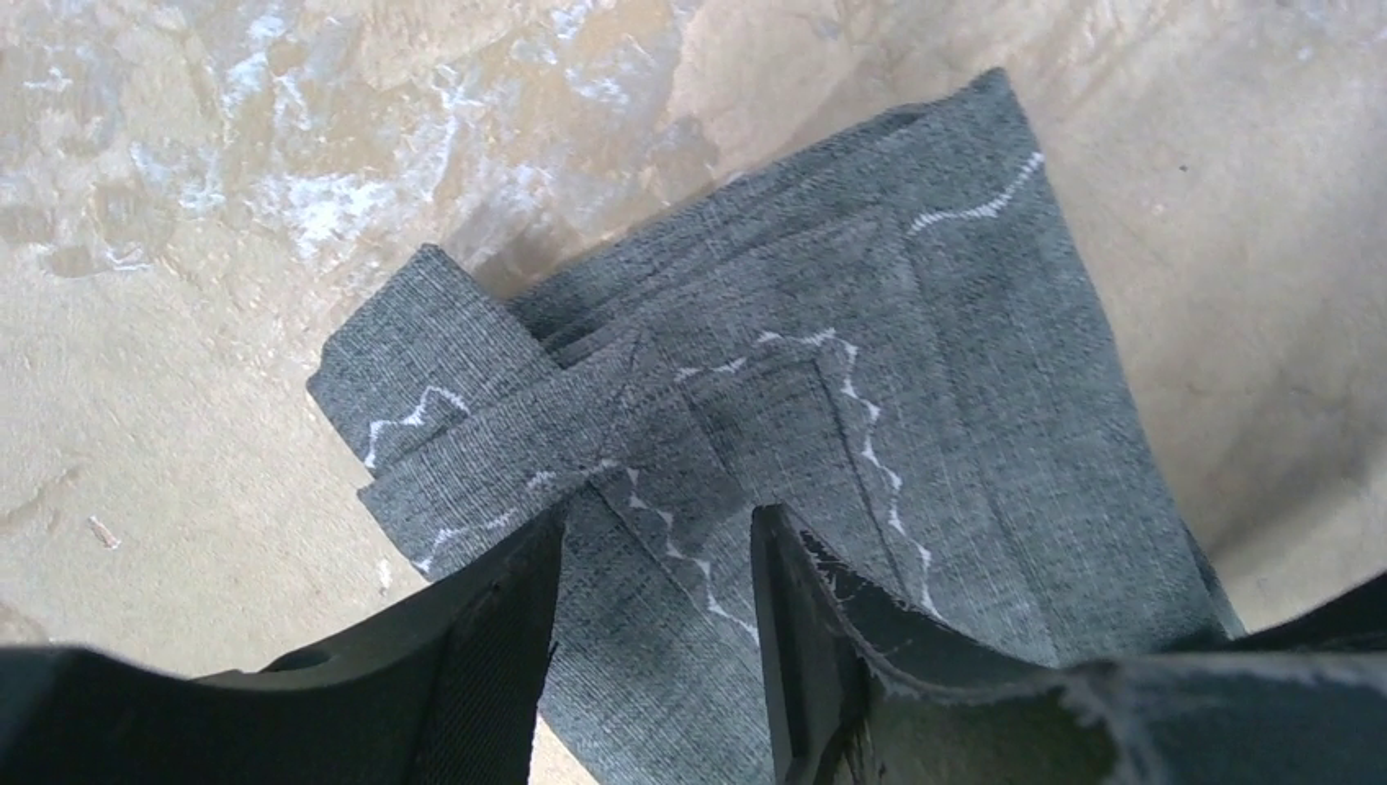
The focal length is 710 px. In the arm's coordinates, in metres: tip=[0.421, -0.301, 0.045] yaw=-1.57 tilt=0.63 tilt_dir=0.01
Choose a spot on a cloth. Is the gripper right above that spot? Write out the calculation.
Cloth: at (825, 350)
Going straight down, the gripper lands at: (668, 508)
Error right in the picture ≈ 0.034 m
Error up in the picture ≈ 0.033 m
Picture right, in the arm's axes = (cos(yaw), sin(yaw)) = (cos(-1.57), sin(-1.57)) = (0.001, -1.000)
Picture up, in the arm's axes = (-sin(yaw), cos(yaw)) = (1.000, 0.001)
Move = error right × picture right + error up × picture up = 0.034 × (0.001, -1.000) + 0.033 × (1.000, 0.001) = (0.033, -0.034) m
New position = tip + move = (0.421, -0.301) + (0.033, -0.034) = (0.454, -0.335) m
Distance to move = √(0.033² + (-0.034)²) = 0.047 m
Lined up (within 0.02 m)? 0.047 ≥ 0.02, so no
